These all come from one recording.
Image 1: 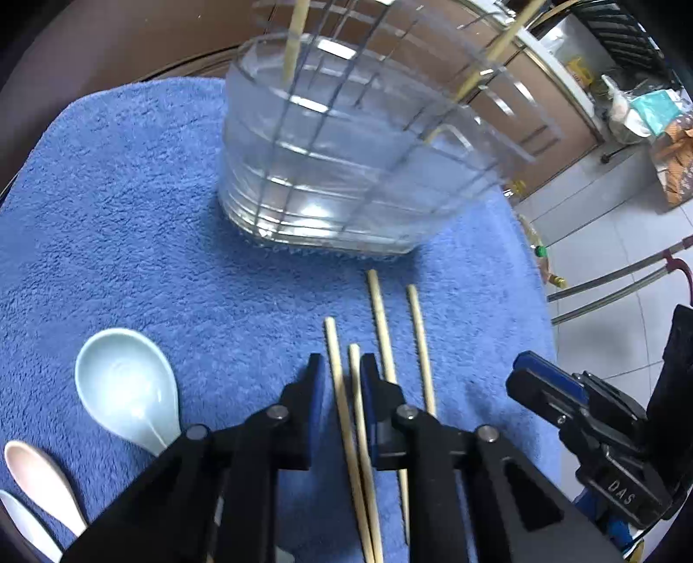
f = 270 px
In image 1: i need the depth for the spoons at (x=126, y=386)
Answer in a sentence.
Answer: Seen from the camera, the spoons at (x=126, y=386) lie at a depth of 83 mm.
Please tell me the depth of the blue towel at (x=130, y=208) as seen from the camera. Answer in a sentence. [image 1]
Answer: The estimated depth of the blue towel at (x=130, y=208) from the camera is 122 mm.
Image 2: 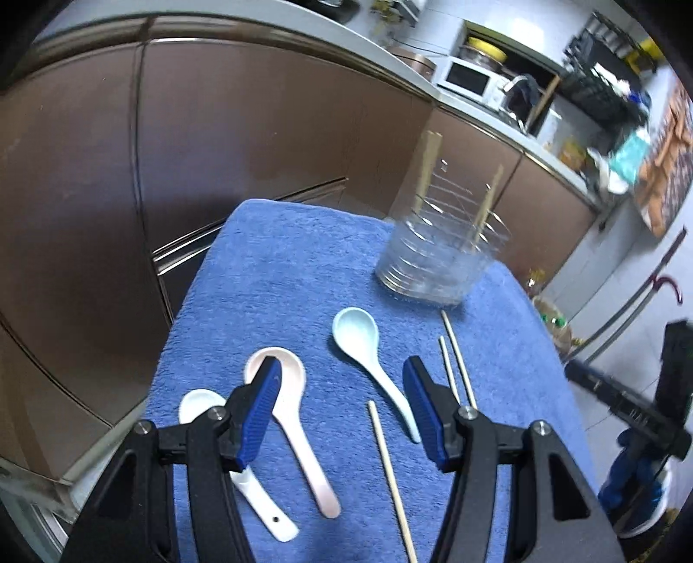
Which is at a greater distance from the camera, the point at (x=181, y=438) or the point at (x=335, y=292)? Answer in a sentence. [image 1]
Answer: When the point at (x=181, y=438) and the point at (x=335, y=292) are compared by camera distance, the farther is the point at (x=335, y=292).
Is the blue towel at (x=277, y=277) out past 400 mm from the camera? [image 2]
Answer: no
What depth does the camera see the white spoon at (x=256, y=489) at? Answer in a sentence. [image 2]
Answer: Along the camera's viewing axis, the white spoon at (x=256, y=489) is 142 mm out.
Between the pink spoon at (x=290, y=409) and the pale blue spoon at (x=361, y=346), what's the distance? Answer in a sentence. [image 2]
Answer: The straight-line distance between the pink spoon at (x=290, y=409) and the pale blue spoon at (x=361, y=346) is 97 mm.
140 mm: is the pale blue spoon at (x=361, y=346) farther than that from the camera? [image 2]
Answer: yes
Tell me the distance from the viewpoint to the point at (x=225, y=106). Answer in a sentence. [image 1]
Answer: The photo places the point at (x=225, y=106) at a depth of 177 mm.
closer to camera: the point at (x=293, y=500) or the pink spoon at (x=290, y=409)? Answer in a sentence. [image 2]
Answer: When the point at (x=293, y=500) and the pink spoon at (x=290, y=409) are compared by distance to the camera, the closer is the point at (x=293, y=500).
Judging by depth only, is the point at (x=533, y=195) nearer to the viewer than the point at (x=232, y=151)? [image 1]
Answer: no
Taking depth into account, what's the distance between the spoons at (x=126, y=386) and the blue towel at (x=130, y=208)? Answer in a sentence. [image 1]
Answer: A straight line from the spoons at (x=126, y=386) to the blue towel at (x=130, y=208) would be 109 mm long.
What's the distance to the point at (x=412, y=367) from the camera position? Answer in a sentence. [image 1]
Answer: Seen from the camera, the point at (x=412, y=367) lies at a depth of 170 mm.
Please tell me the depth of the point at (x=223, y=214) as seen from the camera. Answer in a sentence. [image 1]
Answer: Relative to the camera, the point at (x=223, y=214) sits at a depth of 149 mm.
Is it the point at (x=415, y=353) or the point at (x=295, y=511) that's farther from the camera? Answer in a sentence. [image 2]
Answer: Ranking the point at (x=415, y=353) and the point at (x=295, y=511) by depth, the farther comes out as the point at (x=415, y=353).
